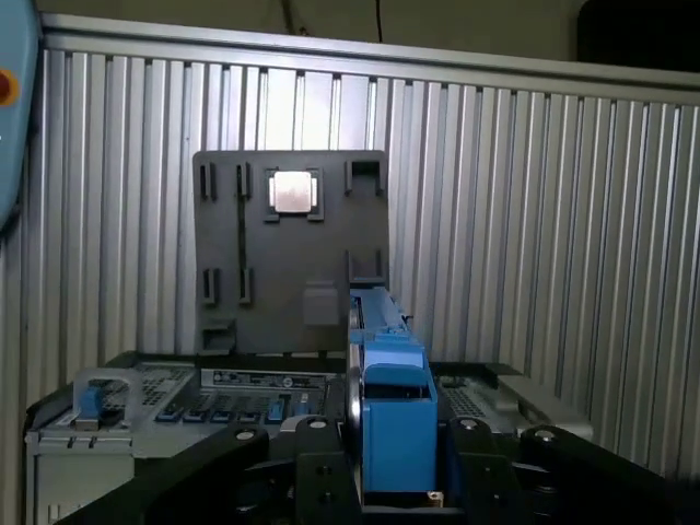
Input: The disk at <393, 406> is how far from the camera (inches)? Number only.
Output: 4.8
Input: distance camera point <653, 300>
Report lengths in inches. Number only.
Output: 20.0
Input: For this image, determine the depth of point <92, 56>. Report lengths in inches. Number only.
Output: 17.4
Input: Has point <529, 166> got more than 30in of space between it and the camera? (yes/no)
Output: No
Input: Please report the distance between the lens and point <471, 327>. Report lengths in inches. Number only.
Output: 19.3
